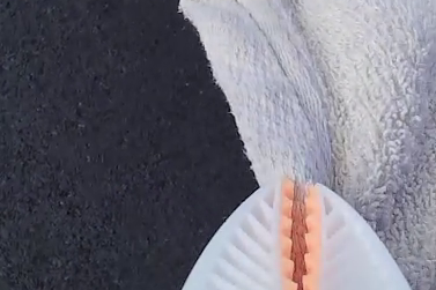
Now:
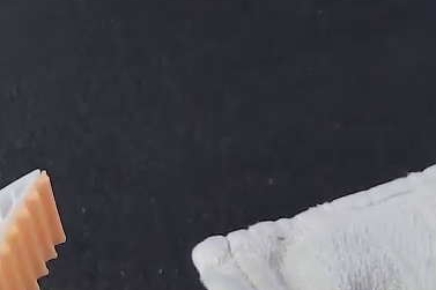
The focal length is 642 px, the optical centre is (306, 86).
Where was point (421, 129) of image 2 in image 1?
out of view
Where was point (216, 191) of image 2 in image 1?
out of view
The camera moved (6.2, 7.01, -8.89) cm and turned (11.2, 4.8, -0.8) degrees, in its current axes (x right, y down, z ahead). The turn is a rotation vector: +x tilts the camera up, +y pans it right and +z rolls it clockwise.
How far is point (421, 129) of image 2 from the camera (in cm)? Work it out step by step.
Same point in image 1: out of view, so can't triangulate
Estimated depth ≈ 25.8 cm
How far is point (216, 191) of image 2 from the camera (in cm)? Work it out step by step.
Same point in image 1: out of view, so can't triangulate
Estimated depth ≈ 23.1 cm
